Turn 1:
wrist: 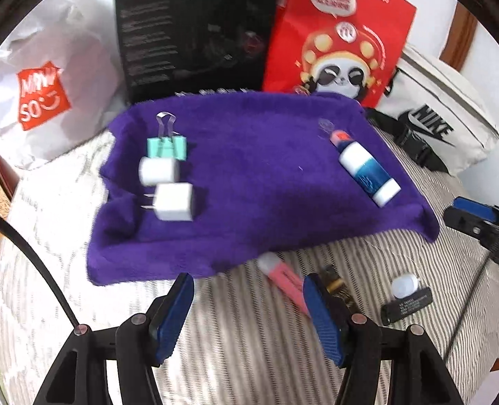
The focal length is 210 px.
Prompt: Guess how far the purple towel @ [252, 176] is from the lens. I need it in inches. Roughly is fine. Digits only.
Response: 9

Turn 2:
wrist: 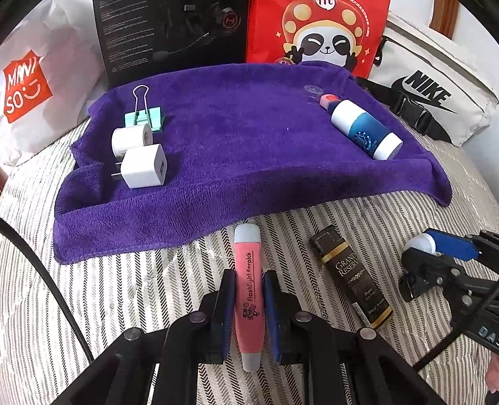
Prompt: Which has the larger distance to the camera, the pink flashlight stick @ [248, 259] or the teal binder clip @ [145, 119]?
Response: teal binder clip

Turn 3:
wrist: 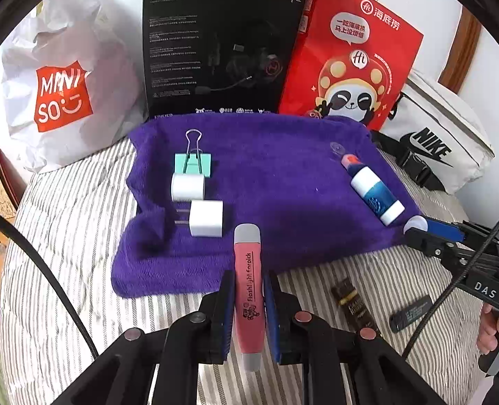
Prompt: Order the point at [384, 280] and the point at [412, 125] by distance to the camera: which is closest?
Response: point at [384, 280]

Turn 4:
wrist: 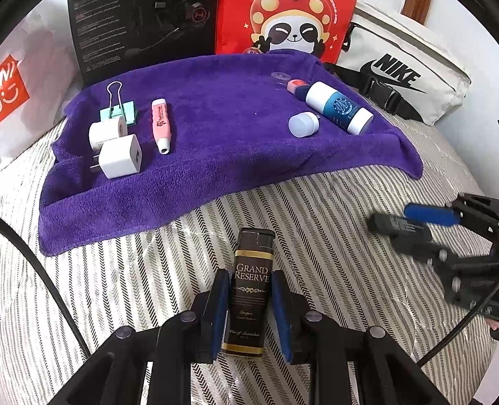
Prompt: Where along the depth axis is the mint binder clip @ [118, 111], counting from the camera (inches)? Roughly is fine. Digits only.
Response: 7

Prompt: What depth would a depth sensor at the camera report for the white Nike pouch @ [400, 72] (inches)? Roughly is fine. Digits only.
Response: 11

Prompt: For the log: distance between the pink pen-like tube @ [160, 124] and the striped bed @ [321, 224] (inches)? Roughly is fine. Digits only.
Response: 6

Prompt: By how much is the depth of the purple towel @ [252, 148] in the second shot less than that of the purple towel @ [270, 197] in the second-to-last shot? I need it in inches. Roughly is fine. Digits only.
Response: 2

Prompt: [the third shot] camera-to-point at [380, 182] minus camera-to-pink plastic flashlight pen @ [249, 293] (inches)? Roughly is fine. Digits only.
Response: 5

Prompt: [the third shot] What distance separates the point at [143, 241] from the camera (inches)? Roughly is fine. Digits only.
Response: 6

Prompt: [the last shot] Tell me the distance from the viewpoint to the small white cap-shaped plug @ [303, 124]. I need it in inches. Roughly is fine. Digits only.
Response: 7

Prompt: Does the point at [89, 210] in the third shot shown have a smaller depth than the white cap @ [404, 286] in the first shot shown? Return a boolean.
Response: false

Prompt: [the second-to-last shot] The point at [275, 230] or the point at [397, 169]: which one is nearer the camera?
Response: point at [275, 230]

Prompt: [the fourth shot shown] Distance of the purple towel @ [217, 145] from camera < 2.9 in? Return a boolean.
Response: false

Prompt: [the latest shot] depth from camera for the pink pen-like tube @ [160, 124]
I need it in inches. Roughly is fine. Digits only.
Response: 7

